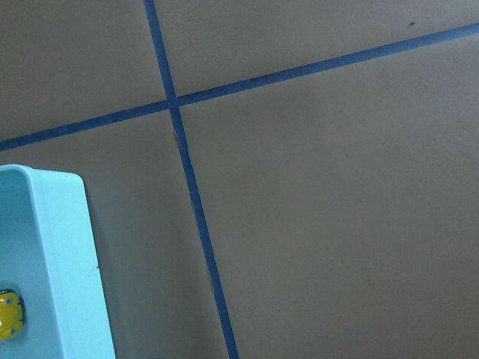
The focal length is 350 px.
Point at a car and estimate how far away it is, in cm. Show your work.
Location: (10, 304)
Edges: (11, 290), (11, 337)
Size in pixels = 337 − 290 = 47 px
Actual size ≈ 4.7 cm
Distance = focal length × actual size / size in pixels = 350 × 4.7 / 47 = 35.0 cm
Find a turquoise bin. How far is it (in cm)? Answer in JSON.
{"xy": [49, 265], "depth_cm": 27.4}
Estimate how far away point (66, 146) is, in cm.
36.5
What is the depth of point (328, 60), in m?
0.36
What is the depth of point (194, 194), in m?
0.36
